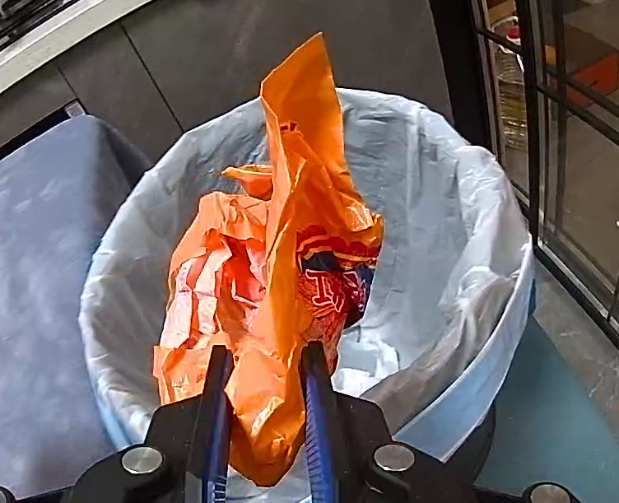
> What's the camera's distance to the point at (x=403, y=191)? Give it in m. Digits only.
0.35
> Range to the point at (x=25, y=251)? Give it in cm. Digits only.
37
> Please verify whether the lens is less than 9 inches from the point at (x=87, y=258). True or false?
False.
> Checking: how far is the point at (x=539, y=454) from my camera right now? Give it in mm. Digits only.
399
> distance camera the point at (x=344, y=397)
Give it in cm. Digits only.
10
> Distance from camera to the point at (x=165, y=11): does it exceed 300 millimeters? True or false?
True.
